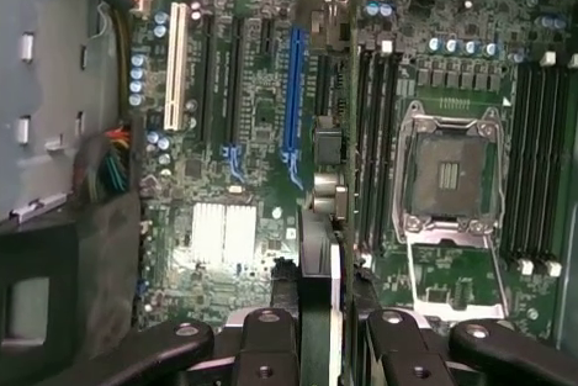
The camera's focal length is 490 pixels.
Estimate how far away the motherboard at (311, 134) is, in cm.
35.2
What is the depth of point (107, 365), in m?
0.085
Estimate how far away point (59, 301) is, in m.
0.226
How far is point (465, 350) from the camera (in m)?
0.095
